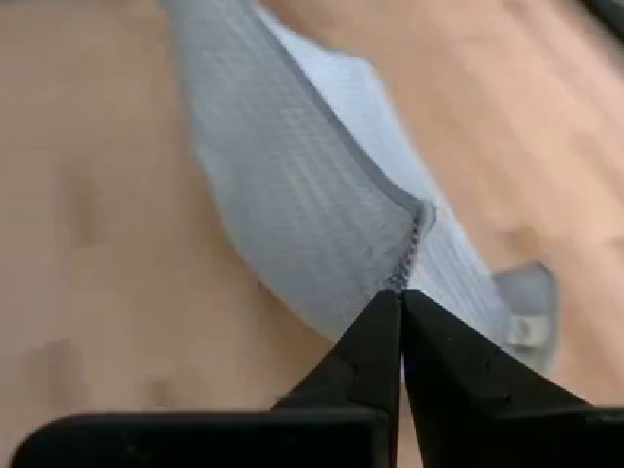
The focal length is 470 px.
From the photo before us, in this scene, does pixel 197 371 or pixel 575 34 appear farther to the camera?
pixel 575 34

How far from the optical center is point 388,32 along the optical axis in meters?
0.565

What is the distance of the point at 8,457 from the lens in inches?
13.21

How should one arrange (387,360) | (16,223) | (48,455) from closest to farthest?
1. (48,455)
2. (387,360)
3. (16,223)

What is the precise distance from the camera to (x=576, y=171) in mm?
456

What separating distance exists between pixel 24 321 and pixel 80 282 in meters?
0.047

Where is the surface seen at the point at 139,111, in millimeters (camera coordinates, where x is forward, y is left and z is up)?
(497, 172, 123)

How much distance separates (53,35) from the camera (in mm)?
556

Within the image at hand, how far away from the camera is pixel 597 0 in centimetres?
60.0

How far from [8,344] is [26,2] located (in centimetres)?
42.5

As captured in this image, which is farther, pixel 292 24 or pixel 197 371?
pixel 292 24

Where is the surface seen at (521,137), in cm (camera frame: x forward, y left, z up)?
(47.8, -21.8, 10.0)

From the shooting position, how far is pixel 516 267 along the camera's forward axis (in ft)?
1.313

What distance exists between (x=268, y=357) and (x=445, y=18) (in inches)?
18.39

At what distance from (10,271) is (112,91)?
0.688ft

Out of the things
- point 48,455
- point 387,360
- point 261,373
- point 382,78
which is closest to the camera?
point 48,455

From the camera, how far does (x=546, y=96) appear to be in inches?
20.05

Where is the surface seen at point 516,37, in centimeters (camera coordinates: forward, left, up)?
(56.5, -25.3, 24.3)

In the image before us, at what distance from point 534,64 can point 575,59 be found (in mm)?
57

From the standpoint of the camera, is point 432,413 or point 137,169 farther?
point 137,169

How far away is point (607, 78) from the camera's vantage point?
52.8 cm

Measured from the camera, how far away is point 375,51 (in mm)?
547

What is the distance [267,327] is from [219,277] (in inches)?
2.34
